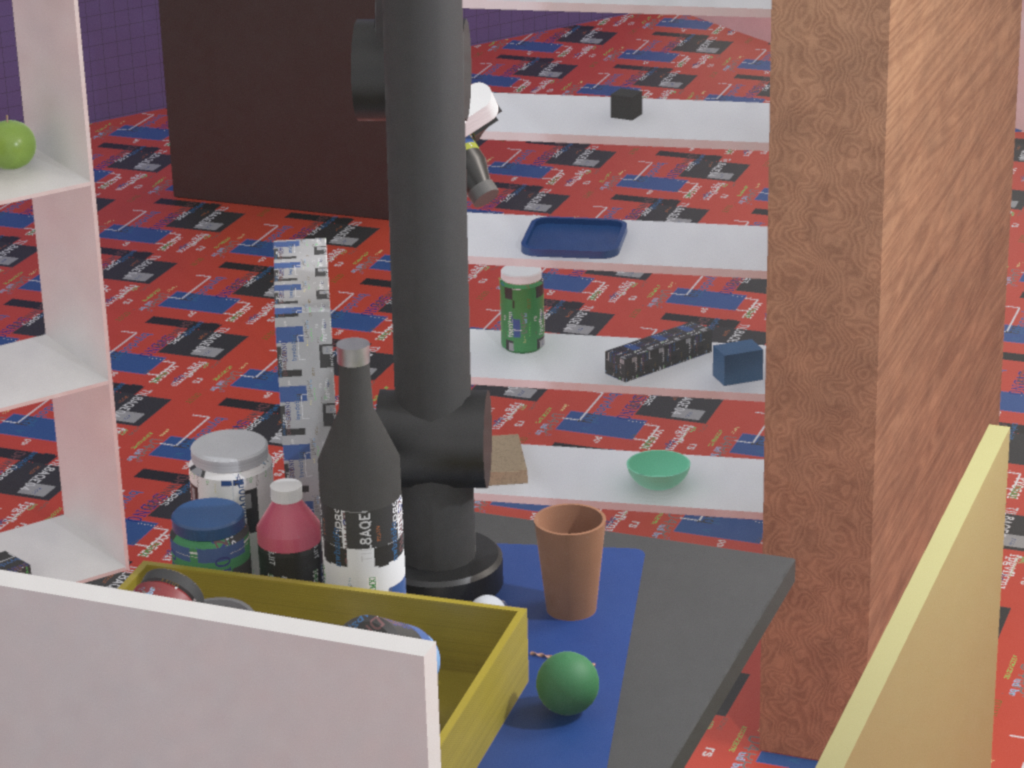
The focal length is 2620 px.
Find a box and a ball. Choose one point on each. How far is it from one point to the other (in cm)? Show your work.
Box: at (304, 359), depth ≈ 248.7 cm
Ball: at (567, 683), depth ≈ 231.6 cm
Gap across the image ≈ 37.9 cm
Depth gap = 248.7 − 231.6 = 17.1 cm
Distance = √(gap across the image² + depth gap²) = √(37.9² + 17.1²) = 41.6 cm
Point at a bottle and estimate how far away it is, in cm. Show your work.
Position in the image: (360, 485)
Opposite edges: (353, 338), (364, 587)
Apparent size = √((364 − 353)² + (587 − 338)²) = 249 px
True size ≈ 23.7 cm
Depth = focal length × true size ÷ apparent size = 2620 × 23.7 ÷ 249 = 249.4 cm
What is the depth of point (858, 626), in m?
3.33
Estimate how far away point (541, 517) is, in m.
2.51
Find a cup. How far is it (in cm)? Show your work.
Position in the image: (570, 558)
Opposite edges: (570, 503), (570, 620)
Apparent size = 620 − 503 = 117 px
True size ≈ 11.3 cm
Depth = focal length × true size ÷ apparent size = 2620 × 11.3 ÷ 117 = 253.0 cm
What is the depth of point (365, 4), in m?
5.23
